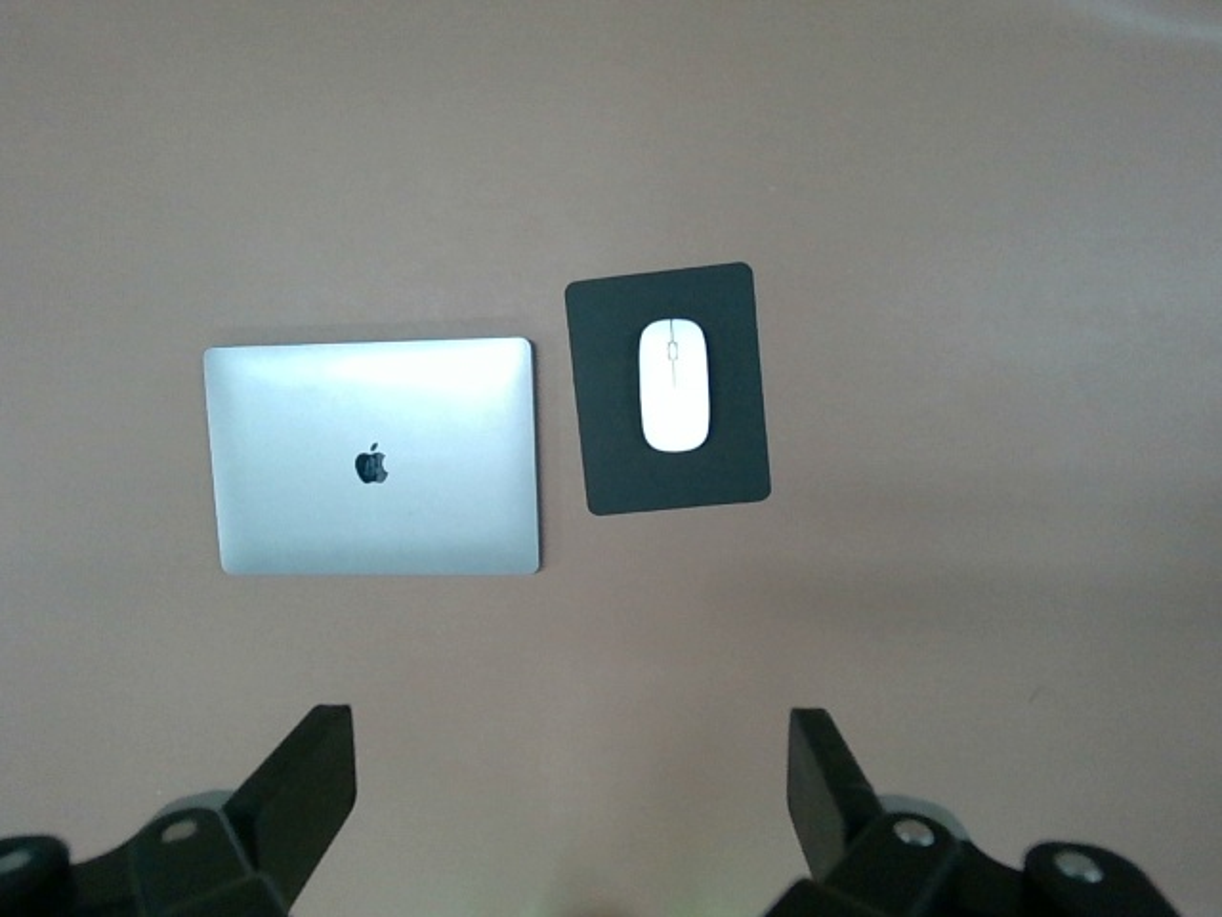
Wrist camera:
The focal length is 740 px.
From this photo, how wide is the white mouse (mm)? roughly 57 mm
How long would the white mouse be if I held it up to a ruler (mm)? roughly 113 mm
